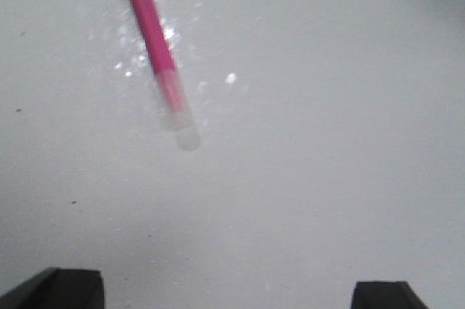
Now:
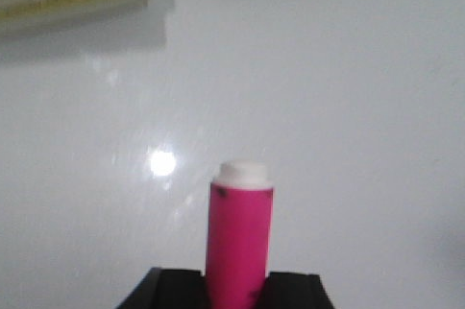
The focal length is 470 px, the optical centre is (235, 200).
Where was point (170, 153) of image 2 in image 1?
out of view
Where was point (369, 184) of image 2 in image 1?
out of view
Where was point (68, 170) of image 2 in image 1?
out of view
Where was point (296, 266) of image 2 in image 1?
out of view
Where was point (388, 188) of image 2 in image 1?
out of view
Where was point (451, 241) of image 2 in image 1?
out of view
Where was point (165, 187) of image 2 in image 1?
out of view
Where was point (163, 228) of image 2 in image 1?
out of view
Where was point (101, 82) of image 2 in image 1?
out of view
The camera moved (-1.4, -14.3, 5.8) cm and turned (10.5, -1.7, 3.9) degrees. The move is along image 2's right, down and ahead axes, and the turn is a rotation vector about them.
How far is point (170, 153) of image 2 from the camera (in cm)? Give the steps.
Match in image 1: out of view, so can't triangulate
Estimated depth ≈ 32.2 cm
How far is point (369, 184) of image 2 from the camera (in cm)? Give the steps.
Match in image 1: out of view, so can't triangulate
Estimated depth ≈ 30.4 cm
